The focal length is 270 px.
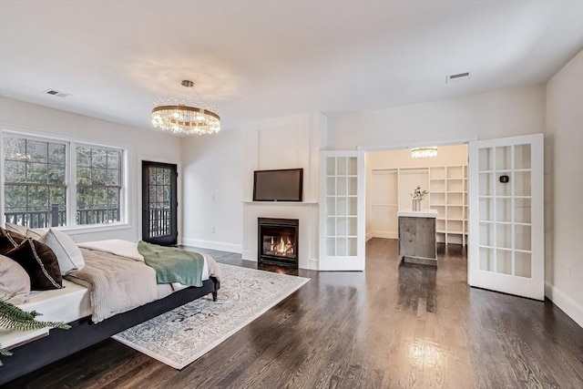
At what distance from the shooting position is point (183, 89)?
382 centimetres

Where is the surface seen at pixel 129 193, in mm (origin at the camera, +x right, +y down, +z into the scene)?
(-3500, -20, 5863)

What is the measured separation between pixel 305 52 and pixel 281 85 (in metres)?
0.87

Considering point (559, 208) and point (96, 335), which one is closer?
point (96, 335)

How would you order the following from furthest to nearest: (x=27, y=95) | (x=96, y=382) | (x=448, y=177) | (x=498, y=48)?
(x=448, y=177) > (x=27, y=95) > (x=498, y=48) > (x=96, y=382)

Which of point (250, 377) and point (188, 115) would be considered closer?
point (250, 377)

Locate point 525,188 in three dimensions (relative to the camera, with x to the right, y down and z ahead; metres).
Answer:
(3.01, -0.08, 3.49)

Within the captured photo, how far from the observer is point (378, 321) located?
278cm

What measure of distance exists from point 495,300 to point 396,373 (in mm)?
2231

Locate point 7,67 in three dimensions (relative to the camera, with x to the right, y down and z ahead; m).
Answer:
(-3.35, -1.49, 3.20)

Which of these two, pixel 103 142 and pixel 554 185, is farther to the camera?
pixel 103 142

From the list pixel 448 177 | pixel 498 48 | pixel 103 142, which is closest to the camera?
pixel 498 48

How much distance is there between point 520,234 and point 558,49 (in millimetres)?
2151

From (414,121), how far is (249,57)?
2877mm

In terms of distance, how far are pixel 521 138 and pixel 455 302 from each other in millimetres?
2234

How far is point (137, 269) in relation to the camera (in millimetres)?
2465

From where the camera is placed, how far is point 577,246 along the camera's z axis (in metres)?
2.85

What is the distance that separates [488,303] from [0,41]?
589 centimetres

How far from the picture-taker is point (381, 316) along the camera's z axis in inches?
114

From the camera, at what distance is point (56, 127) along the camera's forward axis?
4.76m

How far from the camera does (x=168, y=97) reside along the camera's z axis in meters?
4.11

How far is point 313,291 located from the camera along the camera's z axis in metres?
3.63

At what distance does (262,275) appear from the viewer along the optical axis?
4301mm
